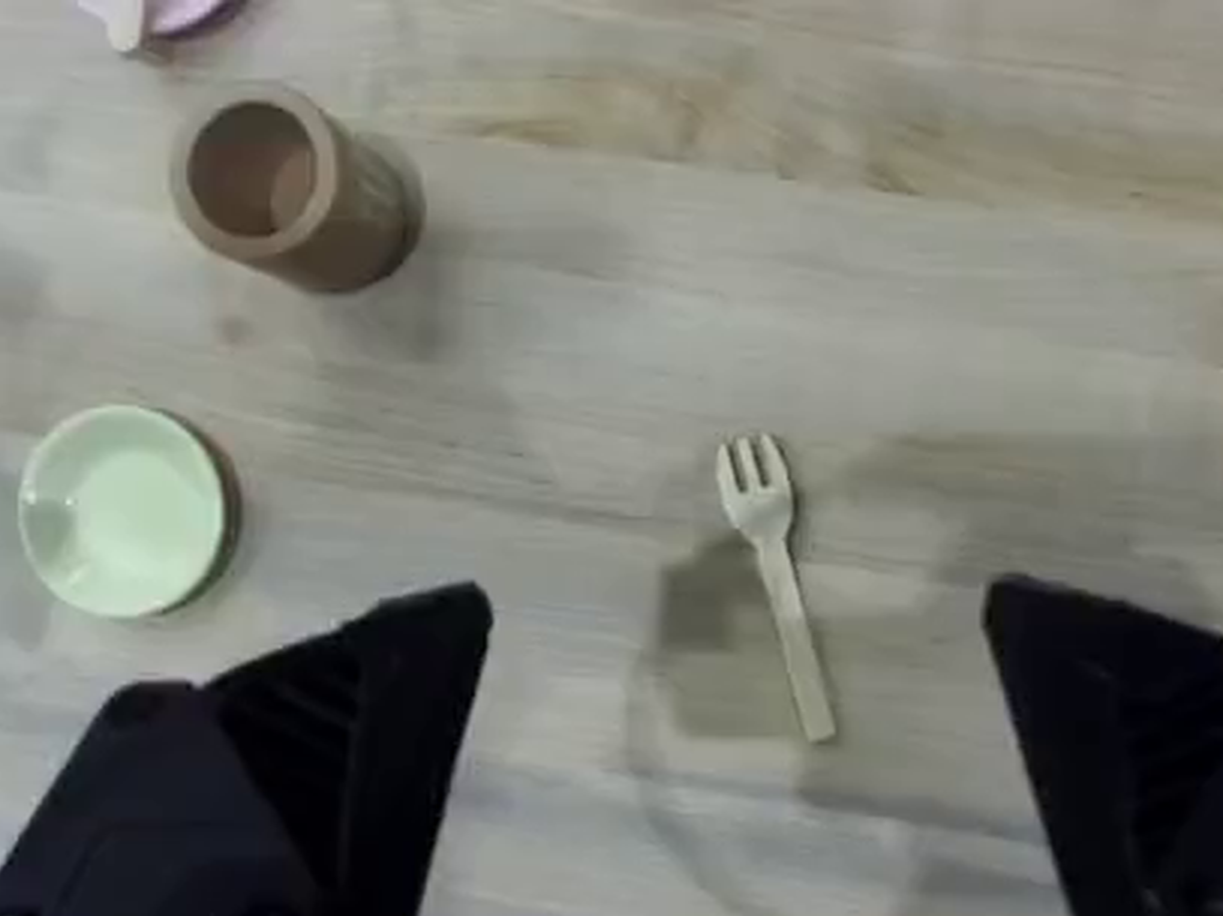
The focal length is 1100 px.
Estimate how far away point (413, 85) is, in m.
0.409
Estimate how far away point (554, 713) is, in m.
0.409
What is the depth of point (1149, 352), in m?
0.391
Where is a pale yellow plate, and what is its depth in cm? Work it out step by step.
Position in the image: (124, 497)
Endpoints: (124, 406), (124, 617)
Apparent size = 617 - 406 = 211 px
Physical size ~ 7.9 cm
Depth = focal length * physical size / apparent size = 1100 * 7.9 / 211 = 41.2 cm
